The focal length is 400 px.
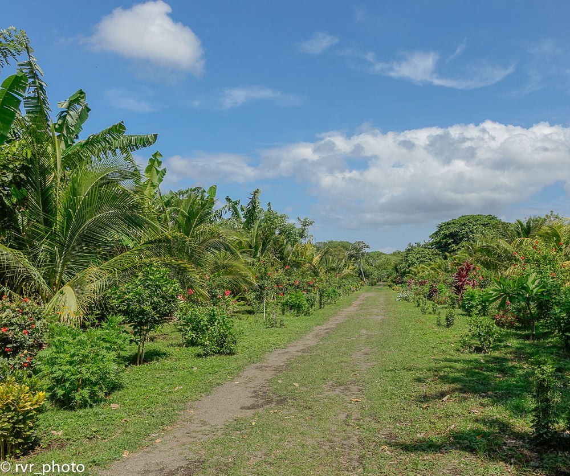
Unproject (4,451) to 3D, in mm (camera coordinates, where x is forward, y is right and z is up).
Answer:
(4430, -3102, -2358)

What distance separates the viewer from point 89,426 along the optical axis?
17.6 ft

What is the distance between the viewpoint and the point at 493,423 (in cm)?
496

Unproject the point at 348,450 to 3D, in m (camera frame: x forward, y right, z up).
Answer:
(4.68, 0.74, -2.48)

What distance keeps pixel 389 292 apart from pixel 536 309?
3272 cm

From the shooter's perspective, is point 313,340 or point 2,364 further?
point 313,340

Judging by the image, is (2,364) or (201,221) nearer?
(2,364)

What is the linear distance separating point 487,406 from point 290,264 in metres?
19.8

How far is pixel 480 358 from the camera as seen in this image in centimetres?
855

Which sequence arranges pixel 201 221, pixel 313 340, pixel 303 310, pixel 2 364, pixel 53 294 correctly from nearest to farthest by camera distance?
pixel 2 364 < pixel 53 294 < pixel 313 340 < pixel 201 221 < pixel 303 310

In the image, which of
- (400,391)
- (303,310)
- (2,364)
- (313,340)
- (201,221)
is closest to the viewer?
(2,364)

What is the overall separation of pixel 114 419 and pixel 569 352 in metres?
8.45

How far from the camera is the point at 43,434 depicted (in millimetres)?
5074

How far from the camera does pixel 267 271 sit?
18.7 m

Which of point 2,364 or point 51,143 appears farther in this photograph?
point 51,143

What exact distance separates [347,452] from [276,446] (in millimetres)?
850

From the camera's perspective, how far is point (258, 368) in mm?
9047

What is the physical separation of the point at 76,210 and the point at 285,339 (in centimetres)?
712

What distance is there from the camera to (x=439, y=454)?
438 cm

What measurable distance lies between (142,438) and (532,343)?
28.5ft

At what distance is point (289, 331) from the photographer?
14273mm

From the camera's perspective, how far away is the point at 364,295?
40.0m

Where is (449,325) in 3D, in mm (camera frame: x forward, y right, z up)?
(13781, 5652, -3007)
